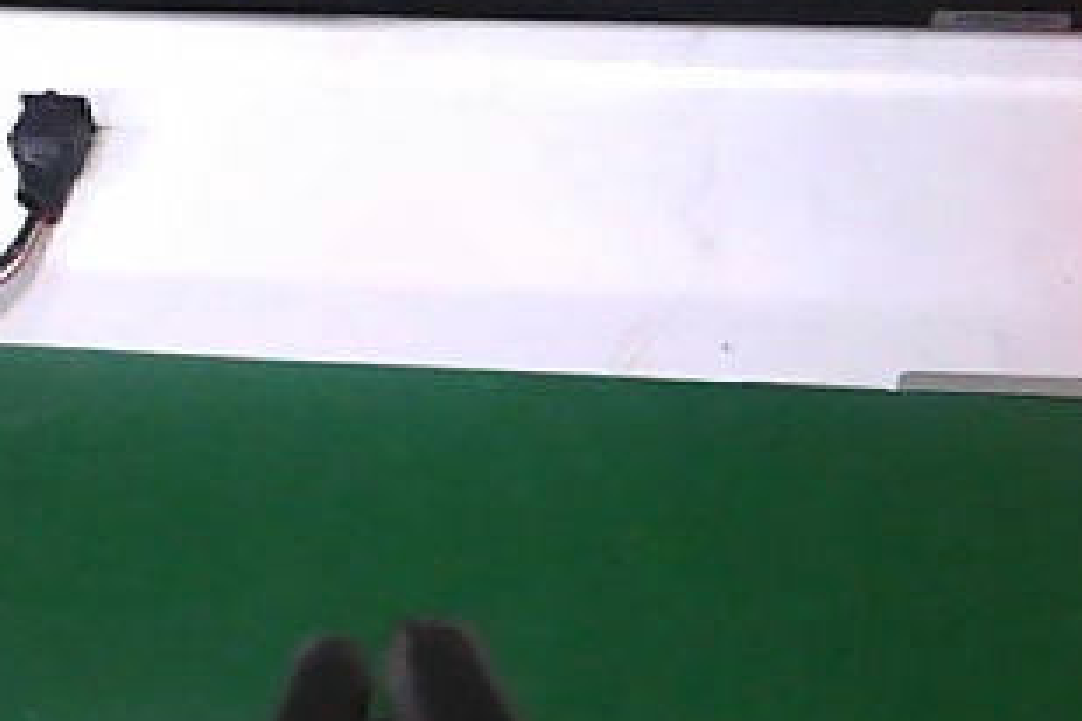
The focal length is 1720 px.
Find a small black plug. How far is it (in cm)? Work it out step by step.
Position in the image: (54, 131)
Edges: (27, 208), (65, 95)
Size in pixels = sqrt((65 - 27)**2 + (208 - 95)**2) = 119 px
Actual size ~ 3.7 cm
Distance from the camera = focal length * actual size / size in pixels = 1720 * 3.7 / 119 = 53.5 cm
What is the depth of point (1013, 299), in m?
0.45
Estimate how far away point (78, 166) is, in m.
0.51
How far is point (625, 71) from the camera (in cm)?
51.2
